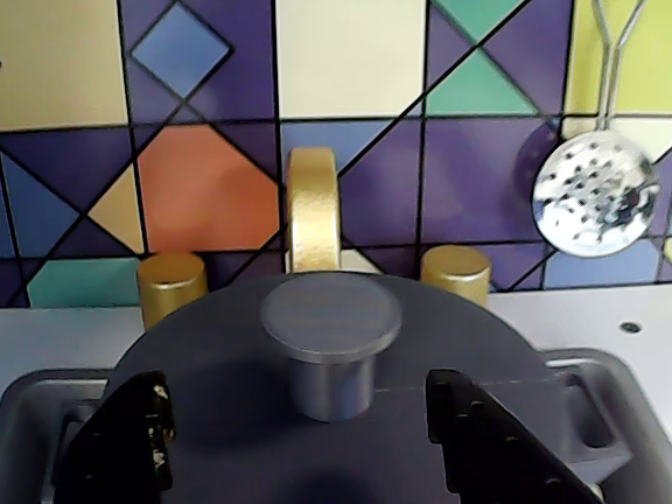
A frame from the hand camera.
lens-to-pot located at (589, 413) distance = 0.262 meters
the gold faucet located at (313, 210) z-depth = 0.215 meters
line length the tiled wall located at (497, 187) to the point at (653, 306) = 0.086 meters
